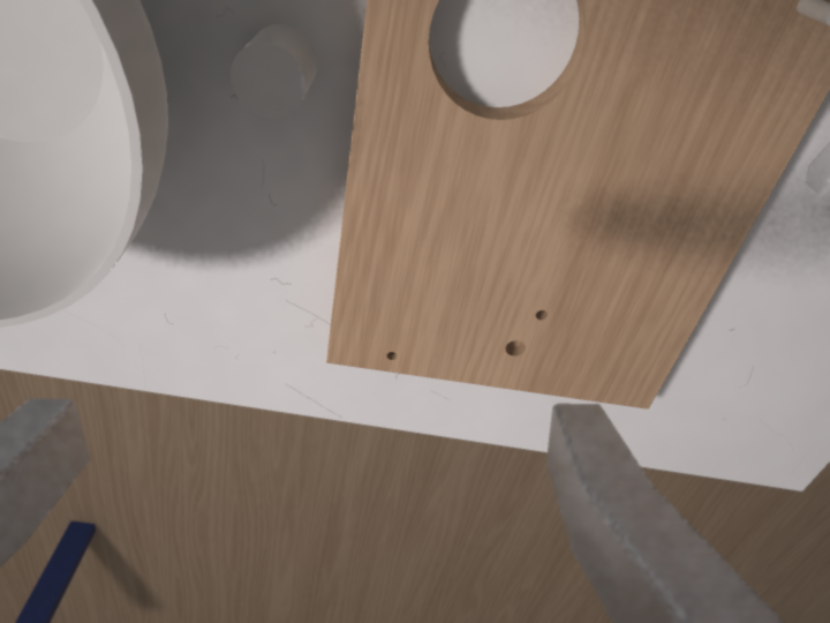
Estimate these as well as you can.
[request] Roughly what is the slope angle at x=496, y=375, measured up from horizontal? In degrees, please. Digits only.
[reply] 0
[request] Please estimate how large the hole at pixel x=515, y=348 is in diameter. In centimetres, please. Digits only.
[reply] 1.0
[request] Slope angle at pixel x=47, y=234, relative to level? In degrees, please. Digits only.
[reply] 56
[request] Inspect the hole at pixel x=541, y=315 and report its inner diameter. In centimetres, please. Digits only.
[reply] 0.6
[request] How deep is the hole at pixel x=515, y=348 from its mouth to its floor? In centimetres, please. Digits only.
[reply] 0.7
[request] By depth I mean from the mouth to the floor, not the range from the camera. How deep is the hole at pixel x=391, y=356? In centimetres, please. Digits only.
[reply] 0.5
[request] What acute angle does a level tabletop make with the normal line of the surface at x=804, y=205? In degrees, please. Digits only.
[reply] 90
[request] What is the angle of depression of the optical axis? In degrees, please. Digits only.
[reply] 53
